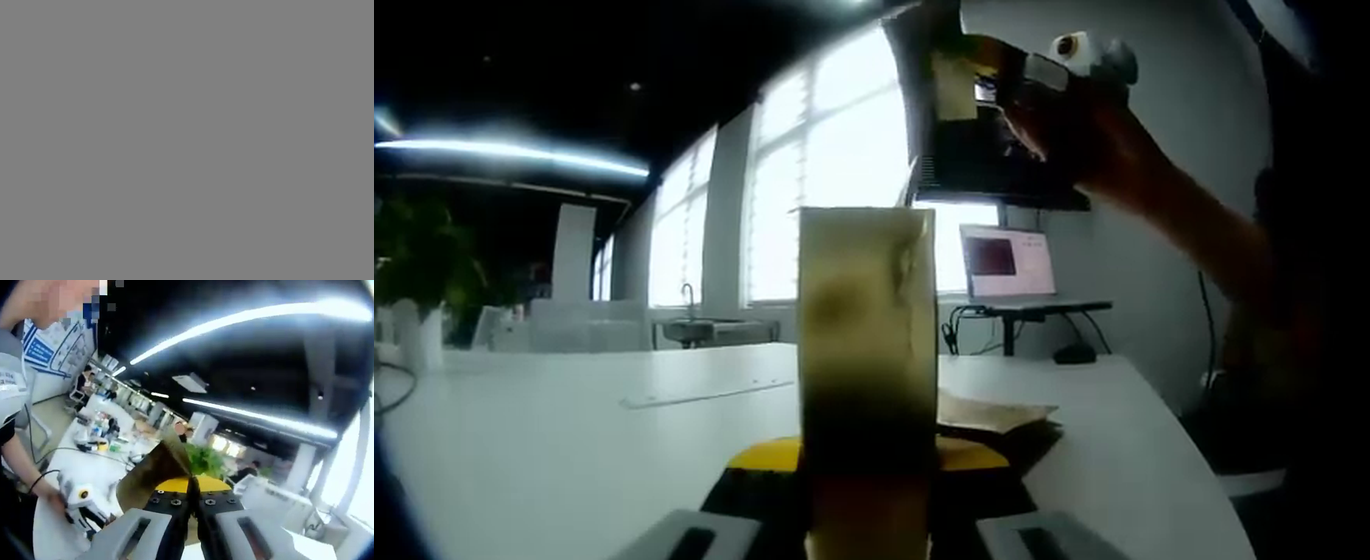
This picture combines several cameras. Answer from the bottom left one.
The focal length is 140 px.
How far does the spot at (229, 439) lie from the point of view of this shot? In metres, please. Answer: 5.286 metres.
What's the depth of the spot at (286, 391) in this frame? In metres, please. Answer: 2.507 metres.
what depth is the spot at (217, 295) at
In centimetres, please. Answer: 137.5 centimetres.
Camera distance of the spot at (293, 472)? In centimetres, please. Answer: 362.3 centimetres.
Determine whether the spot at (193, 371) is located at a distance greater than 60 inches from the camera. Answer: Yes.
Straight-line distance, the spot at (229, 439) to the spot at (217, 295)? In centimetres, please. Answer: 480.1 centimetres.
